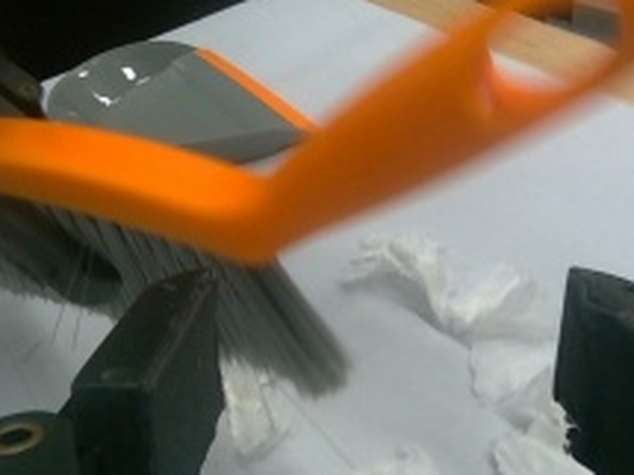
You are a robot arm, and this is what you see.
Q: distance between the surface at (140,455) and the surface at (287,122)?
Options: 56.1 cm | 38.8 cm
38.8 cm
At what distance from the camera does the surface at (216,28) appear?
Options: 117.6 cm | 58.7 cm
58.7 cm
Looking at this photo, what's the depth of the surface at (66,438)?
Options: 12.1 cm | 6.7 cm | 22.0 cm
6.7 cm
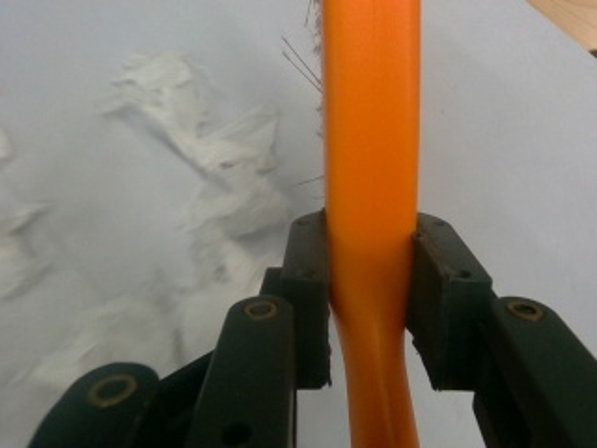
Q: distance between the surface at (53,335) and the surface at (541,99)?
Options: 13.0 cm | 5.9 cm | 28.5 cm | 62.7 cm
28.5 cm
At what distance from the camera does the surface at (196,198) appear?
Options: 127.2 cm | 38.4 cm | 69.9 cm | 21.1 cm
21.1 cm
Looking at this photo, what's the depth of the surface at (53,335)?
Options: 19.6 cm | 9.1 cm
19.6 cm
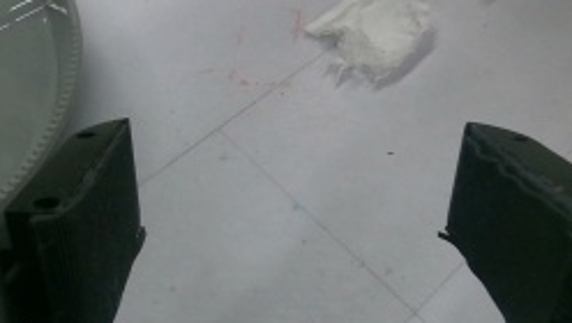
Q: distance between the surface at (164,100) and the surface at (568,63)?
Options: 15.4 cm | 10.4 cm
15.4 cm
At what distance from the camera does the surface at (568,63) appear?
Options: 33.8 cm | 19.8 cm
19.8 cm
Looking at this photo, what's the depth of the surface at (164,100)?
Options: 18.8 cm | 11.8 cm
18.8 cm
